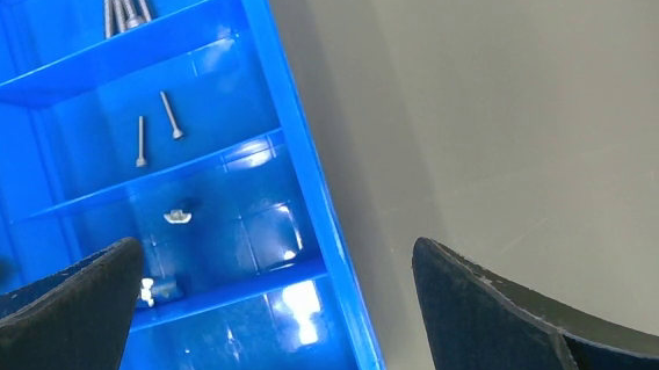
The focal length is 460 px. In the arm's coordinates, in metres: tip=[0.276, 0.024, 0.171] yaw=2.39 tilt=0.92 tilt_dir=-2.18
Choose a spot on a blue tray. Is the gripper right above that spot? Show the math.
Blue tray: at (260, 365)
Spot straight below the gripper: (306, 231)
Offset right in the picture ~ -0.042 m
Offset up in the picture ~ -0.098 m
Picture right, in the arm's axes = (cos(yaw), sin(yaw)) = (cos(2.39), sin(2.39)) = (-0.731, 0.683)
Picture up, in the arm's axes = (-sin(yaw), cos(yaw)) = (-0.683, -0.731)
Move = offset right * picture right + offset up * picture up = -0.042 * (-0.731, 0.683) + (-0.098) * (-0.683, -0.731) = (0.098, 0.043) m
Target = tip + move = (0.276, 0.024) + (0.098, 0.043) = (0.374, 0.067) m
Distance to move = sqrt(0.098**2 + 0.043**2) = 0.107 m
Lined up (within 0.02 m)? 0.107 >= 0.02, so no
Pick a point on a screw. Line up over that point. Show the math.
Screw: at (178, 133)
Spot straight below the gripper: (306, 231)
Offset right in the picture ~ -0.098 m
Offset up in the picture ~ 0.061 m
Picture right, in the arm's axes = (cos(yaw), sin(yaw)) = (cos(2.39), sin(2.39)) = (-0.731, 0.683)
Picture up, in the arm's axes = (-sin(yaw), cos(yaw)) = (-0.683, -0.731)
Move = offset right * picture right + offset up * picture up = -0.098 * (-0.731, 0.683) + 0.061 * (-0.683, -0.731) = (0.030, -0.112) m
Target = tip + move = (0.276, 0.024) + (0.030, -0.112) = (0.306, -0.088) m
Distance to move = sqrt(0.030**2 + (-0.112)**2) = 0.116 m
Lined up before moving (within 0.02 m)? 0.116 >= 0.02, so no
